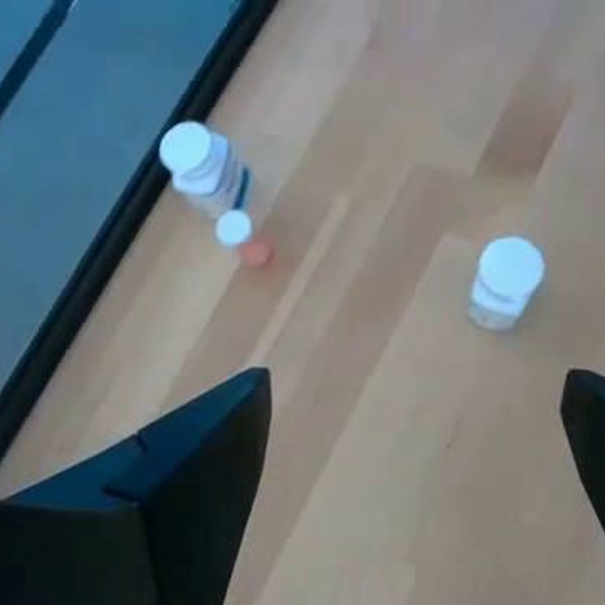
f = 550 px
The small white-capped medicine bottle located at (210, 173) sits 34 cm from the gripper's fingertips.
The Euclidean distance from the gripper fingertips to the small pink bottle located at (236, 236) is 31 cm.
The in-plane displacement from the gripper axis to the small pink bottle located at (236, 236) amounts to 11 cm to the left and 3 cm down.
